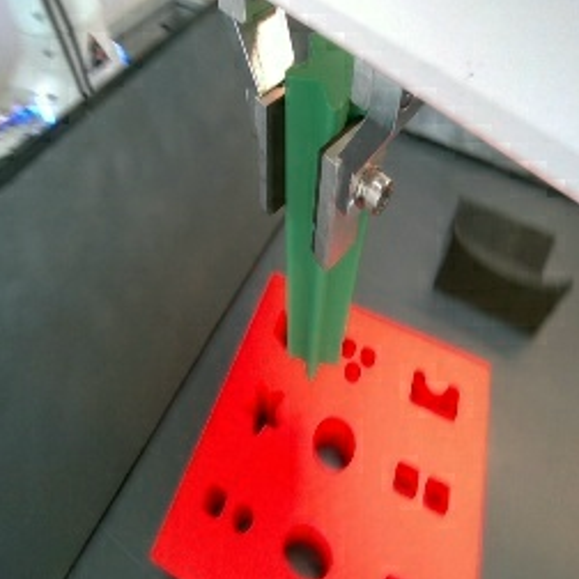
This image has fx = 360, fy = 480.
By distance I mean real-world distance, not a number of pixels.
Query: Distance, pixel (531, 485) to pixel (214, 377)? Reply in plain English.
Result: From pixel (531, 485) to pixel (214, 377) it is 0.324m.
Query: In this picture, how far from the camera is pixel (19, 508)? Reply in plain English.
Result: From where the picture was taken, pixel (19, 508) is about 0.278m away.
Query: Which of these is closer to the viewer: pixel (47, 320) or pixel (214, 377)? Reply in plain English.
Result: Between pixel (47, 320) and pixel (214, 377), the one closer to the camera is pixel (47, 320).
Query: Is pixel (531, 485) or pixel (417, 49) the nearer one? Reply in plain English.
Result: Of pixel (531, 485) and pixel (417, 49), the shallower in depth is pixel (417, 49).
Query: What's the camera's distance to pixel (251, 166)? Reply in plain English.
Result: From where the picture was taken, pixel (251, 166) is about 0.470m away.
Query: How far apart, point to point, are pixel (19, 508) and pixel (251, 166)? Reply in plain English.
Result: The vector from pixel (19, 508) to pixel (251, 166) has a length of 0.356m.
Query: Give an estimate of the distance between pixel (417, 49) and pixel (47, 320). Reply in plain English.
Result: Pixel (417, 49) and pixel (47, 320) are 0.332m apart.
